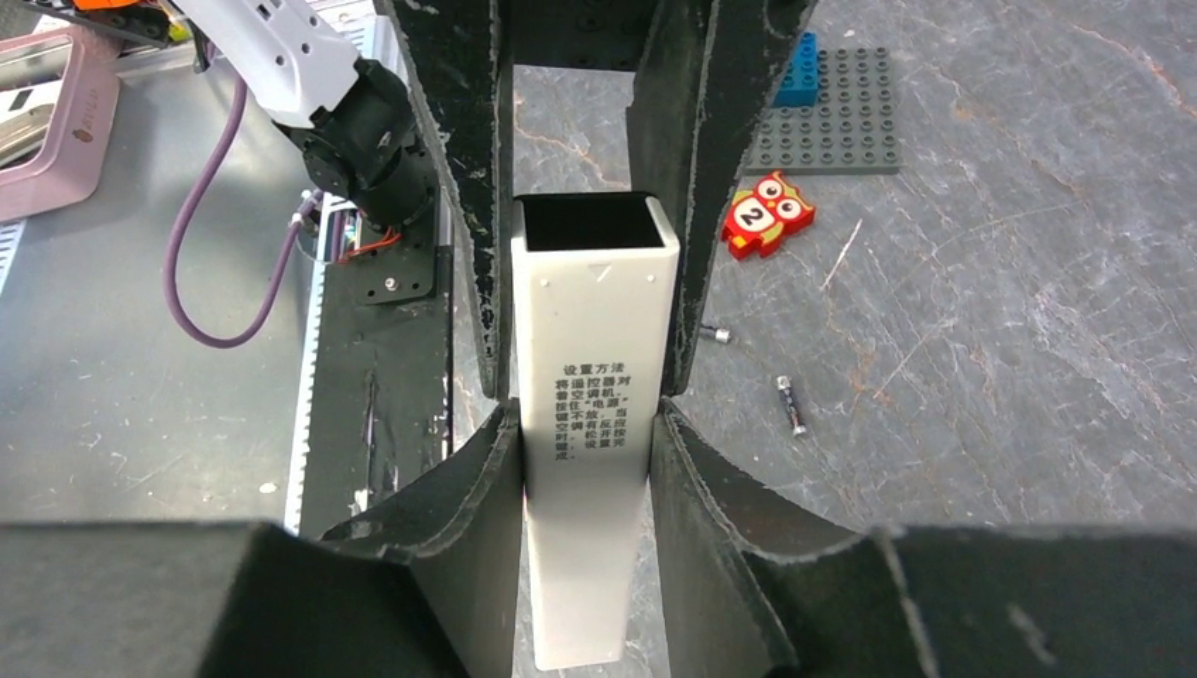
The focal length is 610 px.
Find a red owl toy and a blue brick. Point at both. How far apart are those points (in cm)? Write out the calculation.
Red owl toy: pixel (771, 212), depth: about 47.2 cm
Blue brick: pixel (795, 98), depth: about 50.9 cm
Gap in the image plane: about 10.9 cm
Depth gap = 50.9 - 47.2 = 3.7 cm
Distance = sqrt(gap in the image plane^2 + depth gap^2) = sqrt(10.9^2 + 3.7^2) = 11.5 cm
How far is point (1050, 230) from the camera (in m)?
0.447
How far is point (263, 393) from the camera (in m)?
0.505
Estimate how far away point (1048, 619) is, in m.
0.031
